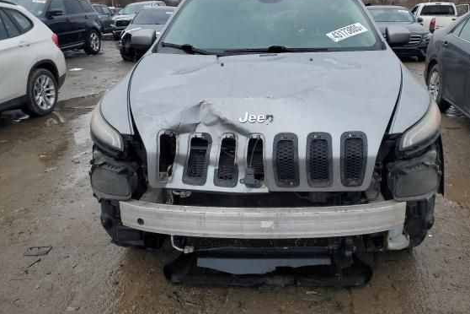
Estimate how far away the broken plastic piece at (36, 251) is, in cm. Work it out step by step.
Endpoints: (25, 251), (50, 250)
Actual span ≈ 18.8 cm
Span in pixels = √((50 - 25)² + (251 - 250)²) = 25 px
Focal length ≈ 440 px
Depth = focal length × actual span / span in pixels = 440 × 18.8 / 25 = 330.9 cm
